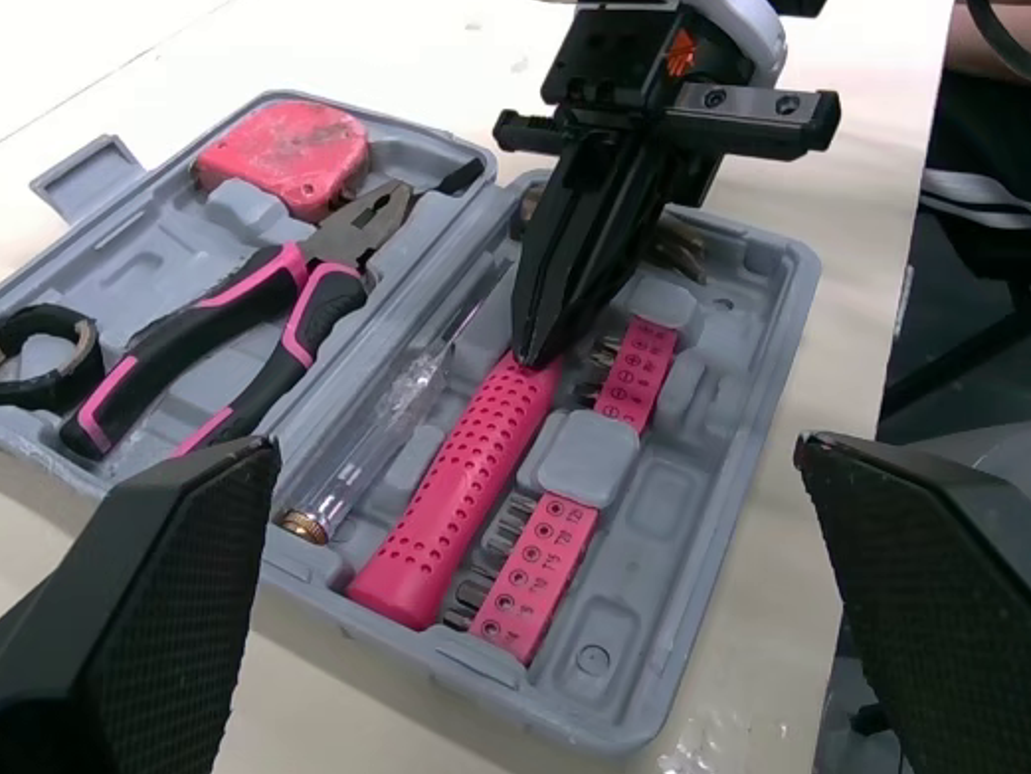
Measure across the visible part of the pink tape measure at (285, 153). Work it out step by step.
True size ≈ 5.9 cm
Opposite edges: (222, 134), (358, 175)
Size in the image = √((358 − 222)² + (175 − 134)²) = 142 px
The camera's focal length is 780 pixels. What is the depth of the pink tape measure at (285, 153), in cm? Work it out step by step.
Distance from the camera = focal length × true size ÷ size in the image = 780 × 5.9 ÷ 142 = 32.4 cm
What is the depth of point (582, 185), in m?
0.230
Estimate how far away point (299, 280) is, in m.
0.270
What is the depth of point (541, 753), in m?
0.181
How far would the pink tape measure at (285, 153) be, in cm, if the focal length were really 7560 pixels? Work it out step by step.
Distance from the camera = focal length × true size ÷ size in the image = 7560 × 5.9 ÷ 142 = 314.1 cm
